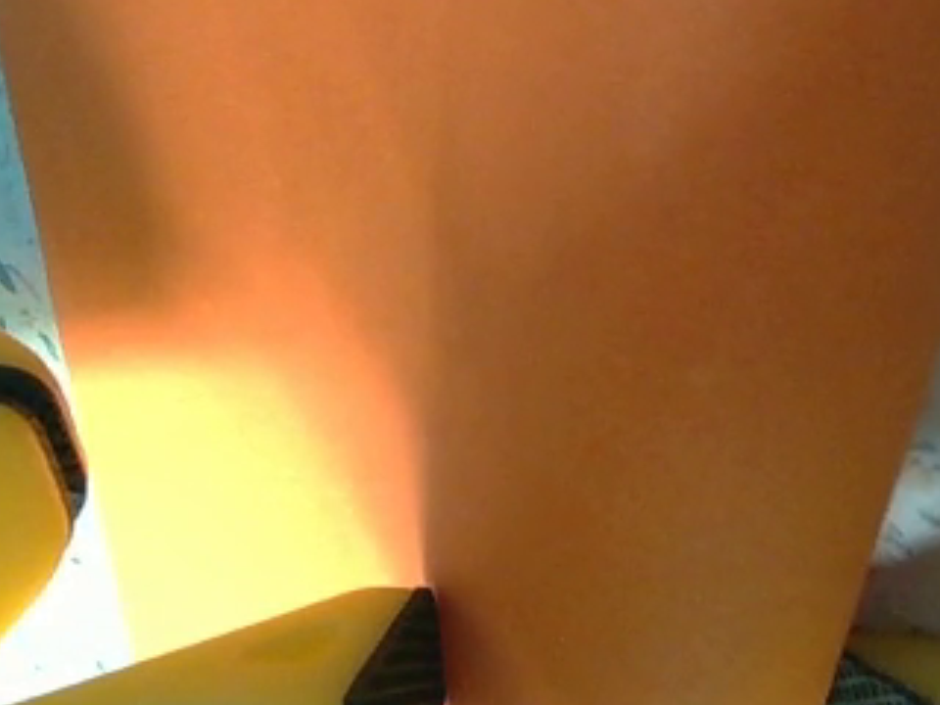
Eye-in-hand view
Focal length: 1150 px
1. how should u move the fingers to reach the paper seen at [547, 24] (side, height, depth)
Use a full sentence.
The fingertips will meet the paper seen at [547, 24] after a gripper-frame move of 0.7 cm left, 5.1 cm up and 0.1 cm forward.
